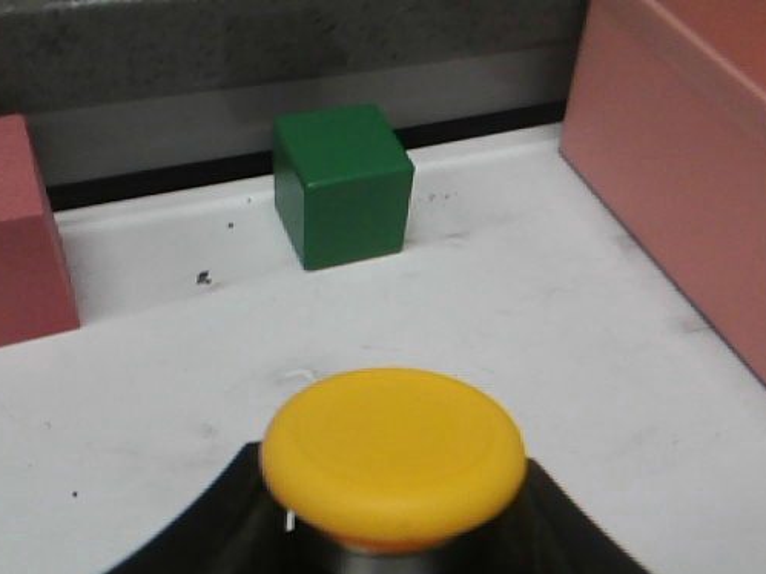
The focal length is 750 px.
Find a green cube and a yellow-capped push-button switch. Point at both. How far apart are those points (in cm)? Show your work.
Green cube: at (343, 169), depth ≈ 31.2 cm
Yellow-capped push-button switch: at (393, 459), depth ≈ 10.1 cm
Difference in the image plane ≈ 8.8 cm
Depth difference = 31.2 − 10.1 = 21.1 cm
Total distance = √(difference in the image plane² + depth difference²) = √(8.8² + 21.1²) = 22.9 cm
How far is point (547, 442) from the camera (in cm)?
29.5
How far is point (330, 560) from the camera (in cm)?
10.0
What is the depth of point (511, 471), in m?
0.103
